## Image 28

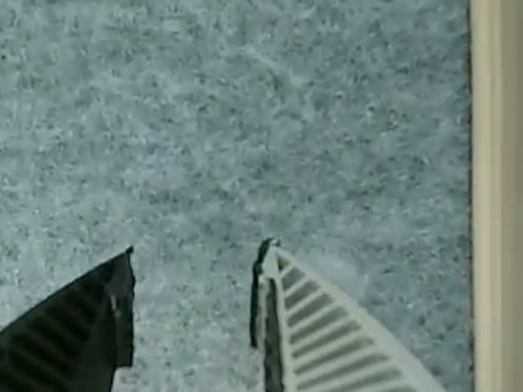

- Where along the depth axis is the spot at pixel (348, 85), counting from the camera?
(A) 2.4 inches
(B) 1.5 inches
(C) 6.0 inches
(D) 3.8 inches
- (C)
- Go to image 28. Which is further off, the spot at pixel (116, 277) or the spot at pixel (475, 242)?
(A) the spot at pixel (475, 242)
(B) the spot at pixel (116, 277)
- (A)
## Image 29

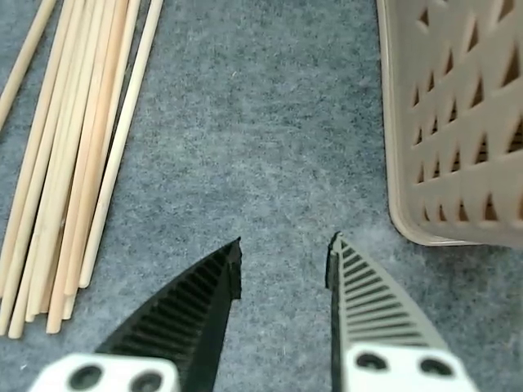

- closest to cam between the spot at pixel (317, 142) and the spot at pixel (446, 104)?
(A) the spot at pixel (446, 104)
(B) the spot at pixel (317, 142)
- (A)
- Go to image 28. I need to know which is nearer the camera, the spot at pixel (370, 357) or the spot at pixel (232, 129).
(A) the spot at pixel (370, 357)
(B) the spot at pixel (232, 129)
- (A)
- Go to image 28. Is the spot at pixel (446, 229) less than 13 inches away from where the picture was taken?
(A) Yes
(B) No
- (A)
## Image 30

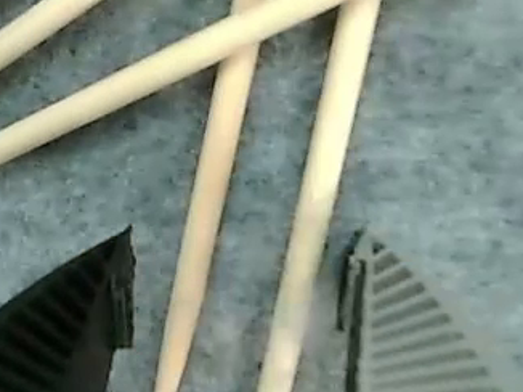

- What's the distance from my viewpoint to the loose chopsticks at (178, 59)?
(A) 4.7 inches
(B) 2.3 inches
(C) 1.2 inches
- (A)
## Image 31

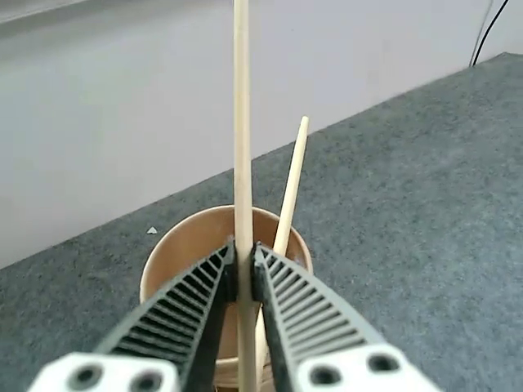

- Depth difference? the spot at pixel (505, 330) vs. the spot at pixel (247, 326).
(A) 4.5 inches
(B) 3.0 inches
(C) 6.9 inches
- (C)
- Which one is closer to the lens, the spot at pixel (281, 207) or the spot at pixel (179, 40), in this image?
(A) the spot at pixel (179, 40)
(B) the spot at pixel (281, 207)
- (A)
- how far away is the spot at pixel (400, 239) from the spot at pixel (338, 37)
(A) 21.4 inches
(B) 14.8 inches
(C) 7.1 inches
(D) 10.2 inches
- (D)
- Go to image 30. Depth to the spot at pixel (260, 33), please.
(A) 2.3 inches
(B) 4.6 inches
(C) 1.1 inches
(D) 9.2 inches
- (B)
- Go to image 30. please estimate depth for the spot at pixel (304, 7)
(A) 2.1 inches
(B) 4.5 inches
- (B)
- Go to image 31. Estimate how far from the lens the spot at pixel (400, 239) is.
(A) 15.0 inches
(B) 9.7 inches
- (A)
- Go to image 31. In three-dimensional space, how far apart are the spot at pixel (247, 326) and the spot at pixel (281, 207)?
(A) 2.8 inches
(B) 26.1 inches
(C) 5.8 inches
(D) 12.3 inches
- (D)
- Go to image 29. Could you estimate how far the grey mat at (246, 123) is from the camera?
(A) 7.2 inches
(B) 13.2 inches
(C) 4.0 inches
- (A)
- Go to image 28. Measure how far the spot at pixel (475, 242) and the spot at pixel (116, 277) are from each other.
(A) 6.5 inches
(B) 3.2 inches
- (B)
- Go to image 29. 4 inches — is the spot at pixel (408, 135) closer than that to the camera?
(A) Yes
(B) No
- (B)
